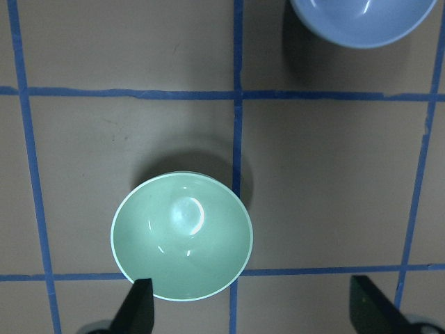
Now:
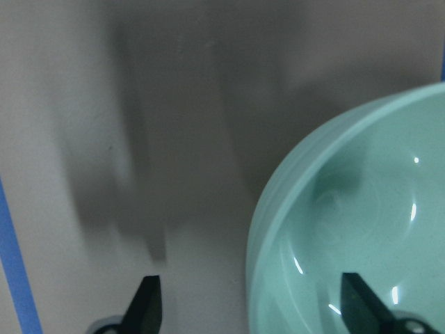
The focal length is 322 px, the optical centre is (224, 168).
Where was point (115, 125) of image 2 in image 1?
[97, 149]
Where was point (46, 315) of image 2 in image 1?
[60, 231]
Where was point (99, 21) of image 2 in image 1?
[92, 107]
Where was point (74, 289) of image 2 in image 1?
[74, 221]
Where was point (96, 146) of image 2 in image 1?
[88, 157]
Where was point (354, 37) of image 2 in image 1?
[208, 118]
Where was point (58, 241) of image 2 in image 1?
[69, 197]
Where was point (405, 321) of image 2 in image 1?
on the gripper
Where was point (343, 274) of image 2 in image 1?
on the gripper
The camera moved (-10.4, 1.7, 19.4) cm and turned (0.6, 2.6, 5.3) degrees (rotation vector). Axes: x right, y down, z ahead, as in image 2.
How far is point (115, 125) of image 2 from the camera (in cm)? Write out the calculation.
In image 1: (97, 149)
Lens distortion: small
With the camera's turn undone = (97, 149) rotated by (-0.6, -2.6, -5.3) degrees = (79, 165)
Shift in y = 165 - 125 = 40 px
Pixels from centre = 165 - 168 = -3 px
Depth = (focal length * move down - pixels from centre * move ahead) / shift = (322 * 1.7 - (-3) * 19.4) / 40 = (547.4 - (-58.2)) / 40 = 605.6 / 40 = 15.1 cm
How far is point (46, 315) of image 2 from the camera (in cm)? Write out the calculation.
In image 1: (60, 231)
Lens distortion: small
With the camera's turn undone = (60, 231) rotated by (-0.6, -2.6, -5.3) degrees = (48, 252)
Shift in y = 252 - 315 = -63 px
Pixels from centre = 252 - 168 = 84 px
Depth = (focal length * move down - pixels from centre * move ahead) / shift = (322 * 1.7 - 84 * 19.4) / (-63) = (547.4 - 1629.6) / (-63) = -1082.2 / (-63) = 17.2 cm
